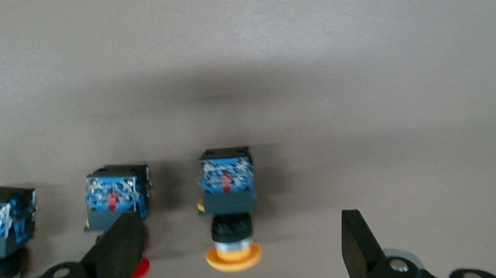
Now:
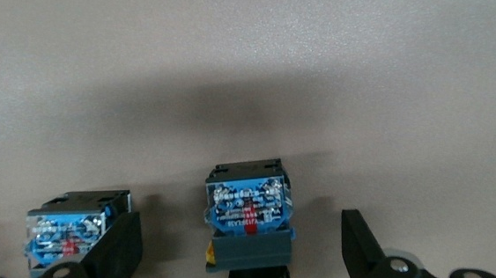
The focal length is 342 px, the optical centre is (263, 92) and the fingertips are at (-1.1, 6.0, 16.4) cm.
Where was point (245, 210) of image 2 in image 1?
[223, 178]
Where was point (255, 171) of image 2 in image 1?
[231, 154]
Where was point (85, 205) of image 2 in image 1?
[121, 172]
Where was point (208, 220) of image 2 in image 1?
[200, 183]
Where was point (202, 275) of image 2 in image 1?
[195, 217]
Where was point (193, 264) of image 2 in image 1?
[189, 210]
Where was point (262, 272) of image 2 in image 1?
[233, 215]
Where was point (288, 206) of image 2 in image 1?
[251, 176]
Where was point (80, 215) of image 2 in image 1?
[119, 177]
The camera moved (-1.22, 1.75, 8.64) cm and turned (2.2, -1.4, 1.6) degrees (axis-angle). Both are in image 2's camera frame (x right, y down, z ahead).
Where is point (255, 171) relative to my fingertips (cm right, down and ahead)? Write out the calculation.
Match in image 1: (231, 154)
Lens distortion: small
With the camera's turn undone = (231, 154) rotated by (-2.2, 1.4, -1.6) degrees = (241, 168)
Parallax in x = 241 − 255 = -14 px
Pixels from centre = 241 − 263 = -22 px
Depth = (focal length × move right − pixels from centre × move ahead) / parallax = (342 × (-1.22) − (-22) × 8.64) / (-14) = (-417.24 − (-190.08)) / (-14) = -227.16 / (-14) = 16.2 cm
Right of the camera = (x − centre x) × depth / focal length = (255 − 263) × 16.2 / 342 = -0.4 cm
Down from the camera = (y − centre y) × depth / focal length = (171 − 92) × 16.2 / 342 = 3.7 cm
From the fingertips = (right, down, depth) − fingertips = (-0.4, 3.7, 16.2) − (-1.1, 6.0, 16.4) = (0.7, -2.3, -0.2) cm
If I closed now, would that point be between the fingertips? no
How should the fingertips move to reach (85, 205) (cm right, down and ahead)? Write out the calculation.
Match in image 1: (121, 172)
Lens distortion: small
With the camera's turn undone = (121, 172) rotated by (-2.2, 1.4, -1.6) degrees = (132, 189)
Parallax in x = 132 − 85 = 47 px
Pixels from centre = 132 − 263 = -131 px
Depth = (focal length × move right − pixels from centre × move ahead) / parallax = (342 × (-1.22) − (-131) × 8.64) / 47 = (-417.24 − (-1131.84)) / 47 = 714.6 / 47 = 15.2 cm
Right of the camera = (x − centre x) × depth / focal length = (85 − 263) × 15.2 / 342 = -7.9 cm
Down from the camera = (y − centre y) × depth / focal length = (205 − 92) × 15.2 / 342 = 5.0 cm
From the fingertips = (right, down, depth) − fingertips = (-7.9, 5.0, 15.2) − (-1.1, 6.0, 16.4) = (-6.8, -1.0, -1.2) cm
If I closed now, would that point be between the fingertips? no
